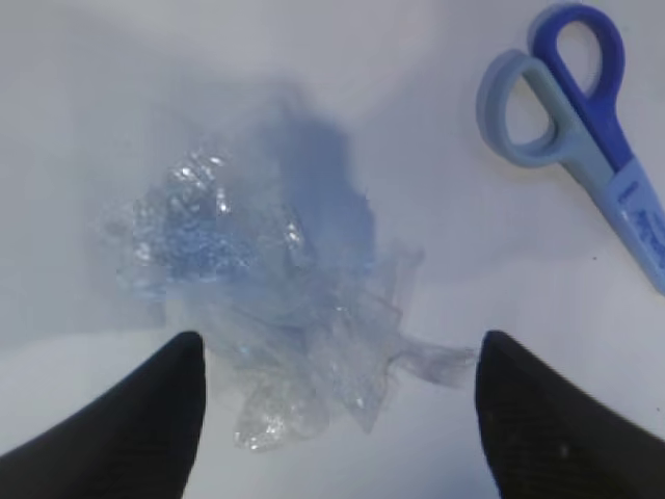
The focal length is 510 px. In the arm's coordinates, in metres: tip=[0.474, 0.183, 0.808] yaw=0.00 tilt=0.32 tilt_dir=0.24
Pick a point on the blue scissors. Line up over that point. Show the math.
Blue scissors: pixel (585, 139)
Spot straight below the gripper: (303, 303)
Error right in the image ≈ 0.092 m
Error up in the image ≈ 0.047 m
Image right, in the arm's axes = (cos(yaw), sin(yaw)) = (cos(0.00), sin(0.00)) = (1.000, 0.000)
Image up, in the arm's axes = (-sin(yaw), cos(yaw)) = (0.000, 1.000)
Move = error right · image right + error up · image up = 0.092 · (1.000, 0.000) + 0.047 · (0.000, 1.000) = (0.092, 0.047) m
New position = tip + move = (0.474, 0.183) + (0.092, 0.047) = (0.566, 0.230) m
Length of the move = √(0.092² + 0.047²) = 0.103 m
Lined up to begin with (within 0.02 m)? 0.103 ≥ 0.02, so no
